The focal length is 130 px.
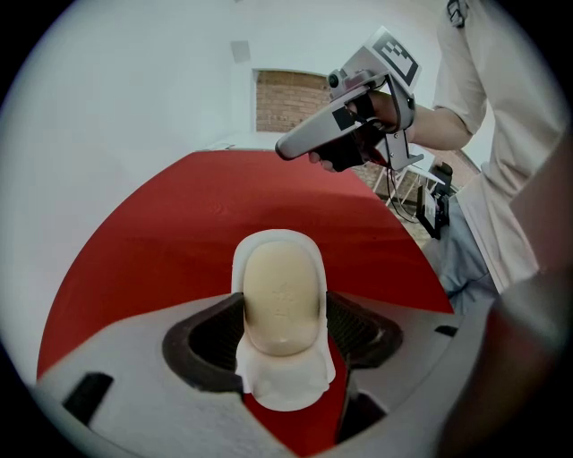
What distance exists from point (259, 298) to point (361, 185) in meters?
0.479

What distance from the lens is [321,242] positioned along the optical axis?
0.224 m

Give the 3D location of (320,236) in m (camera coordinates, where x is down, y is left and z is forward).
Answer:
(0.014, -0.058, 0.235)

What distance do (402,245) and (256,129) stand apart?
71.15 inches

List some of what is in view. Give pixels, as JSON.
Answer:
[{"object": "white soap dish", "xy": [276, 239]}]

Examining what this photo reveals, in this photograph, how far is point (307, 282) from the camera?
0.279 ft

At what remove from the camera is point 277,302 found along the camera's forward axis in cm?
8.0

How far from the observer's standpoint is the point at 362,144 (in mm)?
145

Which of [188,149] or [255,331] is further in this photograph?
[188,149]

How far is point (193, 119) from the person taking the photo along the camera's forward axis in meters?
0.520

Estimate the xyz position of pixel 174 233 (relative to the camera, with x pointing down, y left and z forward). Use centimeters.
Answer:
(0.8, 20.6, 20.4)

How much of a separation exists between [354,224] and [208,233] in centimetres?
28.3

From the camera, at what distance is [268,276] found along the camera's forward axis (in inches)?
3.39

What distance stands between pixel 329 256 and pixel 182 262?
0.225 metres

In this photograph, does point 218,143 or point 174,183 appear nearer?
point 174,183

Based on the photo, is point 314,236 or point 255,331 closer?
point 255,331

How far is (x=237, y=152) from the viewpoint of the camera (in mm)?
590

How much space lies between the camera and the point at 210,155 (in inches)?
21.33
